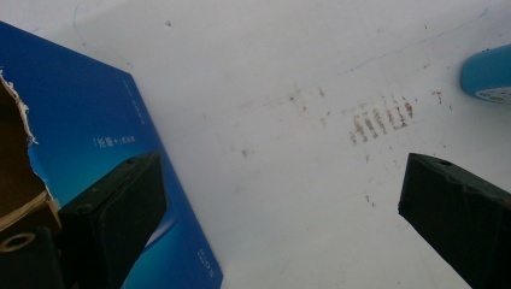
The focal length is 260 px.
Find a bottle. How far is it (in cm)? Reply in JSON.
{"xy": [488, 75], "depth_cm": 23.6}
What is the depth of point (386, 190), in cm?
28.6
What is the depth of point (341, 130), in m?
0.280
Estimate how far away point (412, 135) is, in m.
0.279
